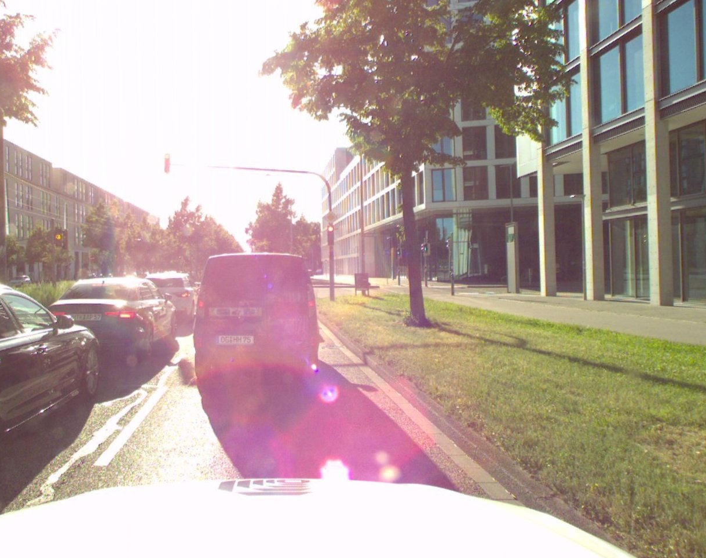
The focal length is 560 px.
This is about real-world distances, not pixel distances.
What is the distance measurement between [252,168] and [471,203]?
30970 millimetres

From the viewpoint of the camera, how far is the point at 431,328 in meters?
12.9

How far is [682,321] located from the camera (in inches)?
654

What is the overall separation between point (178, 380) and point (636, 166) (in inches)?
1000

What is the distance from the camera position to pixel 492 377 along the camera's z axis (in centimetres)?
741

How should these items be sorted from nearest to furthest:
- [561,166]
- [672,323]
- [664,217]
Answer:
[672,323] < [664,217] < [561,166]

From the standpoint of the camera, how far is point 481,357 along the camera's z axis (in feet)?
29.8

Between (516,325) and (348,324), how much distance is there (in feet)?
14.3

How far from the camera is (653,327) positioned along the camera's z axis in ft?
51.0

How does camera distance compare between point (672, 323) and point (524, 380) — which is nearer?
point (524, 380)

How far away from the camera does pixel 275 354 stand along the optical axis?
294 inches

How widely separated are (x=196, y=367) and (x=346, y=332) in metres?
4.93

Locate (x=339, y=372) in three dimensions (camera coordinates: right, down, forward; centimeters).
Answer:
(-26, 137, 845)

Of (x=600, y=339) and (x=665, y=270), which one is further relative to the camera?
(x=665, y=270)

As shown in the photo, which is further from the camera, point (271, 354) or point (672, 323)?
point (672, 323)

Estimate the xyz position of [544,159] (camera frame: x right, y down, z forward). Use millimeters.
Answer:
(9395, -6055, 30642)

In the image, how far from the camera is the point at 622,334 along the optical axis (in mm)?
13996

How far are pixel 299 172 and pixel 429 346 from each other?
15.0m

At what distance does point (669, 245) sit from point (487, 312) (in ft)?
24.4

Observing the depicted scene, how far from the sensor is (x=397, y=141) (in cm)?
1358

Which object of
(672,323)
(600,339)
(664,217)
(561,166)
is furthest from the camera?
(561,166)

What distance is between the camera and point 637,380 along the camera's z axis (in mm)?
7621

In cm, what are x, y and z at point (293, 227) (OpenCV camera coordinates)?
(-742, -598, 6594)
